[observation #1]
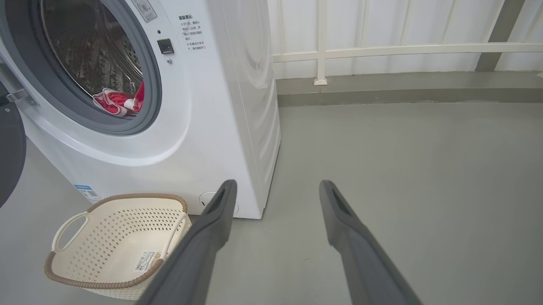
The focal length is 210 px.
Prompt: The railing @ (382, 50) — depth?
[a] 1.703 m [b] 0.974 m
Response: b

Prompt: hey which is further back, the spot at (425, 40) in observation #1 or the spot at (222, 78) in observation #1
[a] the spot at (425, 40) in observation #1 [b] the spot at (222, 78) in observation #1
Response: a

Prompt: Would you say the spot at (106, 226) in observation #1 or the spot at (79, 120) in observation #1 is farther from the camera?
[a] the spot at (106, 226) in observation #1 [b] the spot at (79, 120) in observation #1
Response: a

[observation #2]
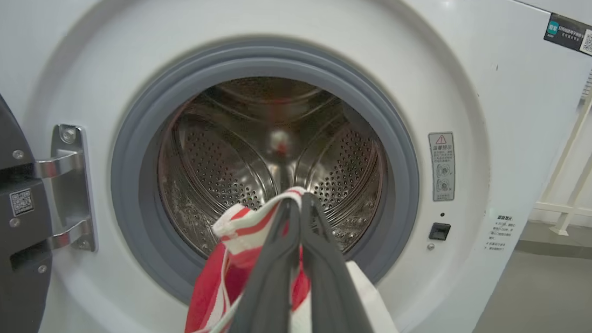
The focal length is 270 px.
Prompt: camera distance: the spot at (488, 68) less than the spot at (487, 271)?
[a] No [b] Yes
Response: b

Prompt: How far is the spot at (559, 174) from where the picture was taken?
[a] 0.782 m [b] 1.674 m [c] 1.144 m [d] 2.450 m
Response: c

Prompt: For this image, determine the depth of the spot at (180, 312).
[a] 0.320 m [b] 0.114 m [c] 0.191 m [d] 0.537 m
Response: a

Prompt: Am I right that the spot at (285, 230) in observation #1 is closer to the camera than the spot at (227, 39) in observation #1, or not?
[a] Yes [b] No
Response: b

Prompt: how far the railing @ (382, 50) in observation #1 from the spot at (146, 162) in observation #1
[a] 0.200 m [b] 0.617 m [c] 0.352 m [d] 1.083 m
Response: d

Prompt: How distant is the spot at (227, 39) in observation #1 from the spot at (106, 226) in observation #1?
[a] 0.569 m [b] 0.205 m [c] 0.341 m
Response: a

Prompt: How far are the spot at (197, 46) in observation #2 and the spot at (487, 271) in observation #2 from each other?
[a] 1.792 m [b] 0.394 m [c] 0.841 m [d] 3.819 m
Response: b

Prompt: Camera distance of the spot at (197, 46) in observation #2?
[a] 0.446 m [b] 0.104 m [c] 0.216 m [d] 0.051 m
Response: c

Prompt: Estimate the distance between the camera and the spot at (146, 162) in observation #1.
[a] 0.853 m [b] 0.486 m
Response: b

